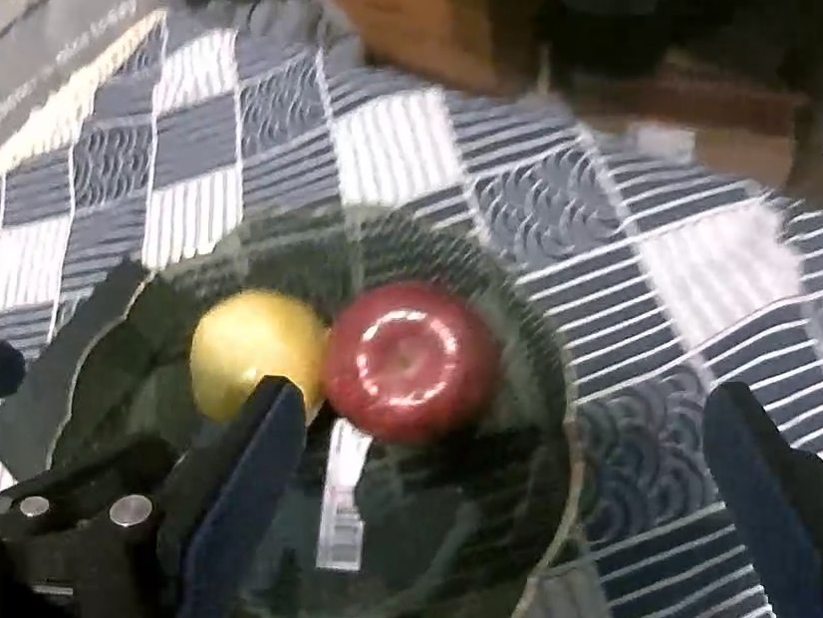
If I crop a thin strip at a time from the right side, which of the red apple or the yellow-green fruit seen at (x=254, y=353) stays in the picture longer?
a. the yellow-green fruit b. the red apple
a
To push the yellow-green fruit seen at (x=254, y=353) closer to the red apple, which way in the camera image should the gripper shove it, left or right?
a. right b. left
a
